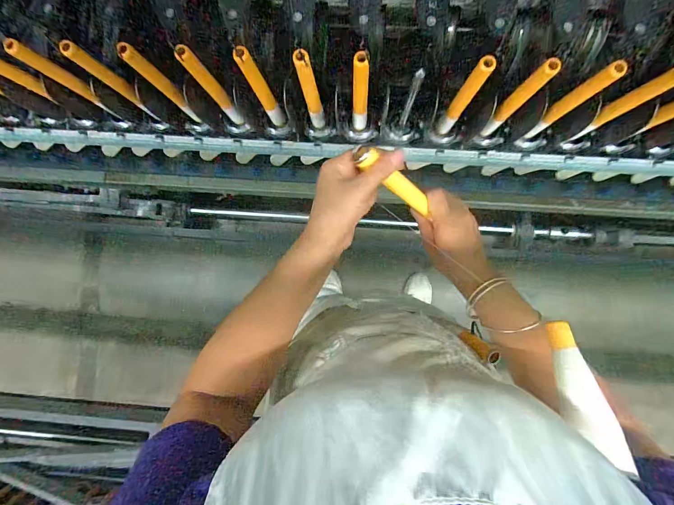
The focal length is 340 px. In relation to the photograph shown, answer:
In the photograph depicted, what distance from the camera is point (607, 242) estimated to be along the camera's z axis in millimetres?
1132

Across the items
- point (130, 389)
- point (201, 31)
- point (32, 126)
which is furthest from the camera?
point (130, 389)

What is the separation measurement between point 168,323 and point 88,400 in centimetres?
43.6

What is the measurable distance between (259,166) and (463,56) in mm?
448

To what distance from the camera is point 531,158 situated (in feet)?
1.847

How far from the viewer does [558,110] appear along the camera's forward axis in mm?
471

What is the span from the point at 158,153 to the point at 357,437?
711 millimetres

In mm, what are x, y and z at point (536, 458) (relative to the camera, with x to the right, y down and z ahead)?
(113, 117, 194)

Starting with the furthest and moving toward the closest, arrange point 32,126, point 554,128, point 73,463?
point 73,463
point 32,126
point 554,128

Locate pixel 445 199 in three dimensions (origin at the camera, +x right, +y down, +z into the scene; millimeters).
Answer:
(129, -63, 410)

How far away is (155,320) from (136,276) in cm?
21.7

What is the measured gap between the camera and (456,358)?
1.014 feet

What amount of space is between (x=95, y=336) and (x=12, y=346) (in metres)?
0.264

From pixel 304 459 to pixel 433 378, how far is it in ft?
0.359

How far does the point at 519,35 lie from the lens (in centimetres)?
39.2

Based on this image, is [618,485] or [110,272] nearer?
[618,485]

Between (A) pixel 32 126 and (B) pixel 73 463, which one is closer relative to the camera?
(A) pixel 32 126

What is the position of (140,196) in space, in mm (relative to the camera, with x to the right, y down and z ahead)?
(-556, -159, 972)

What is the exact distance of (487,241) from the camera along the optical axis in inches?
48.66

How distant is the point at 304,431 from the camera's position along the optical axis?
0.216m

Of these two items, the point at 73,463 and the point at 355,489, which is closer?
the point at 355,489

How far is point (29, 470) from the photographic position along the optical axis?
118.9 centimetres

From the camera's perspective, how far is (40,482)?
3.883 ft
